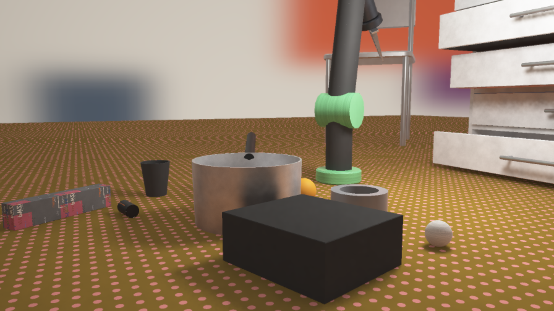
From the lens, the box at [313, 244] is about 47 centimeters away.
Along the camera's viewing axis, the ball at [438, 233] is 63 centimeters out.
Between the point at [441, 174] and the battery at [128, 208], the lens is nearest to the battery at [128, 208].
